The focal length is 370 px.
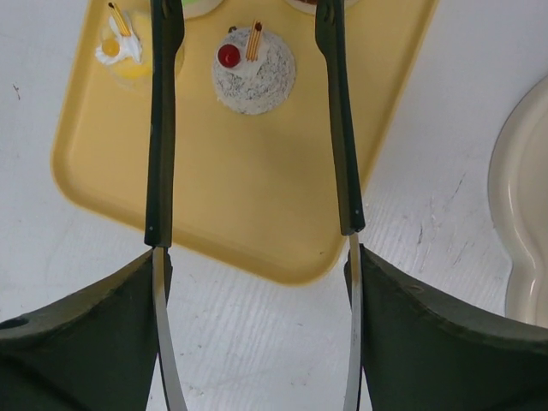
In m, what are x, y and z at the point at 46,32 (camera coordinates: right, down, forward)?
(-0.170, -0.129, 0.270)

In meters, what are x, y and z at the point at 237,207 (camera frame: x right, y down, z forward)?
(-0.027, 0.002, 0.267)

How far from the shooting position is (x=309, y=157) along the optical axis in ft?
0.850

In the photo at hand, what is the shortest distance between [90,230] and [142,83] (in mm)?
121

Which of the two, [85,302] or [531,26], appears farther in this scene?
[531,26]

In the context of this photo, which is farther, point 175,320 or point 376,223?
point 175,320

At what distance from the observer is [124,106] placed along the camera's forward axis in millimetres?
268

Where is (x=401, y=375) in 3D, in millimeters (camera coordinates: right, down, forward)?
(32, 43, 94)

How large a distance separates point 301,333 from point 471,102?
0.650 feet

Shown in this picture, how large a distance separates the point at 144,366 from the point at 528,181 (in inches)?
9.66

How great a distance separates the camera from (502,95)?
0.244 metres

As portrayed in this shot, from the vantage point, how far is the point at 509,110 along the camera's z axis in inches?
9.61

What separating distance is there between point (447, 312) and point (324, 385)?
22.6 cm

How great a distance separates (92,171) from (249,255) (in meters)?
0.135

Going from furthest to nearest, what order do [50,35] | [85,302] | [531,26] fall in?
[50,35], [531,26], [85,302]

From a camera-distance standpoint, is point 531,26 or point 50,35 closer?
point 531,26

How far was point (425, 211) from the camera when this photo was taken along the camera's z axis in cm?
25.6

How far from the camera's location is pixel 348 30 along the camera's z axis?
0.813ft

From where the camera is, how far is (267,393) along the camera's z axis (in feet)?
0.928

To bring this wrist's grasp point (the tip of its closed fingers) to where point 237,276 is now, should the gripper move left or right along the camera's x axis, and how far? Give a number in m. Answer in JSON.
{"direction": "left", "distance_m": 0.021}

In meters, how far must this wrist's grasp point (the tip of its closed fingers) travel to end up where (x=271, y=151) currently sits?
0.126

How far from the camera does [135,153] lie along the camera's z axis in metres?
0.271

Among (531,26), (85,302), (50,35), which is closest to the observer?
(85,302)

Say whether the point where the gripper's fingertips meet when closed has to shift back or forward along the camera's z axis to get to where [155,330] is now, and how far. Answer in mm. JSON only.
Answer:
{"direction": "back", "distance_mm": 27}

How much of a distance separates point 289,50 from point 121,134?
0.445ft

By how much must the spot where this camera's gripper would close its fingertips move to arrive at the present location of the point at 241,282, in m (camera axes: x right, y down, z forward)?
(-0.019, 0.038, 0.126)

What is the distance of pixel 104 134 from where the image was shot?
27.1 centimetres
